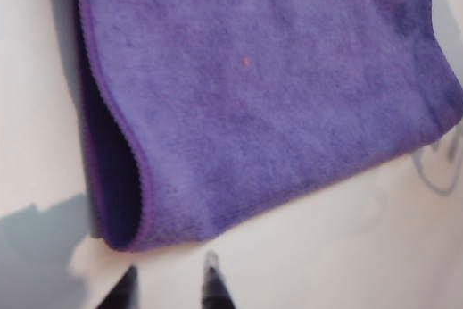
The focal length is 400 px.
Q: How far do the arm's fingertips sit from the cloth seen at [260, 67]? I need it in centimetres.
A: 14.9 cm.
